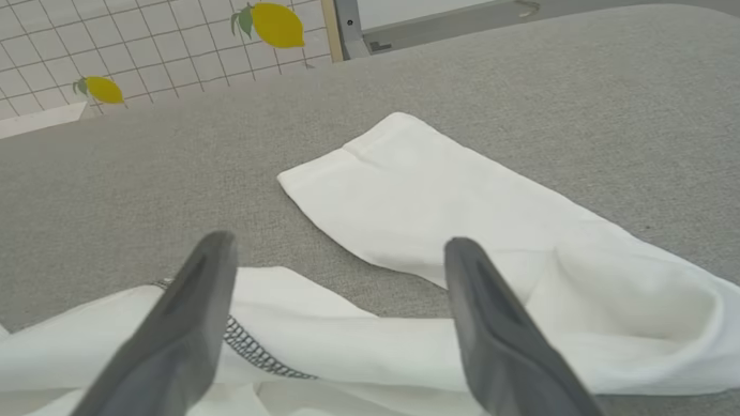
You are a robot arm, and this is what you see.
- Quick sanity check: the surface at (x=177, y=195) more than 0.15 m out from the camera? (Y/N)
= Y
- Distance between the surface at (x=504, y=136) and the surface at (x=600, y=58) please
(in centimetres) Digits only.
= 11.9
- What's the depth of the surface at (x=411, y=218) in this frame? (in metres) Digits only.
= 0.278
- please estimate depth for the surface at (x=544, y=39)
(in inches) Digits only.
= 16.6
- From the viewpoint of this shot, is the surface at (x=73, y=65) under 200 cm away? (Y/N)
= Y
